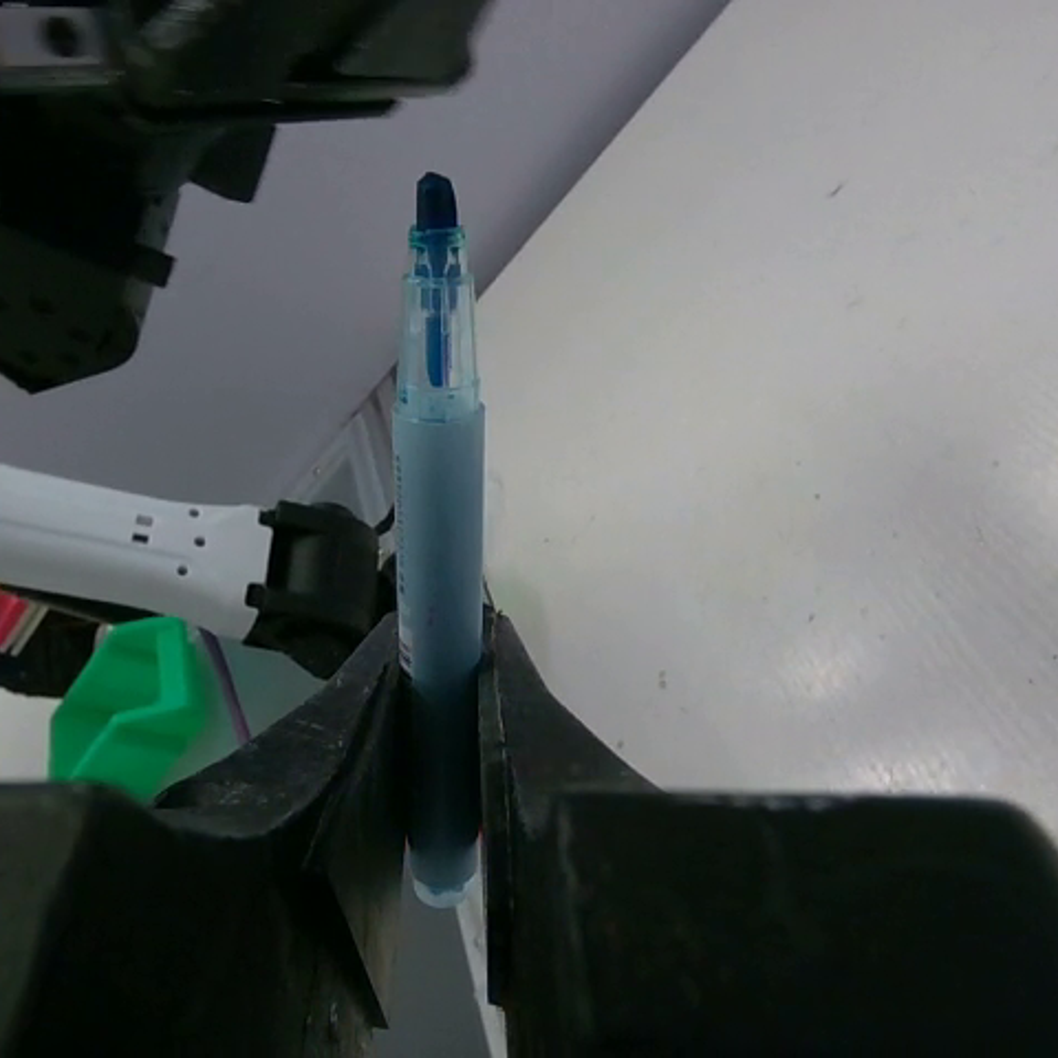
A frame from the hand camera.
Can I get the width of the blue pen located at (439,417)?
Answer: 1.0 centimeters
